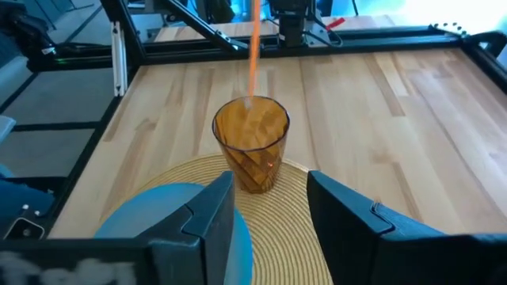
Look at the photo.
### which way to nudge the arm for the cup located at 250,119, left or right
Left

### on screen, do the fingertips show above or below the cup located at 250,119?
Below

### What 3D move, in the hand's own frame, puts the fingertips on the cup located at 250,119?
Left: 1.3 cm; down: 3.8 cm; forward: 23.2 cm

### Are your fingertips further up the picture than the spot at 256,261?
Yes

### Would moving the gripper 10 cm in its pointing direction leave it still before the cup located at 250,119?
Yes

